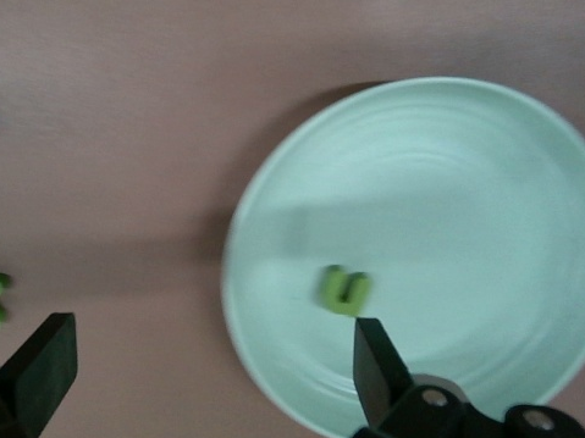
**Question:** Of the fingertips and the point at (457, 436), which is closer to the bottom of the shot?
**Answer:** The point at (457, 436).

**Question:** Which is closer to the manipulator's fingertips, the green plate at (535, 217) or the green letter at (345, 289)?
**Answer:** The green letter.

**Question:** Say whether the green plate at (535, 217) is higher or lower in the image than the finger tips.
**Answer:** Higher.

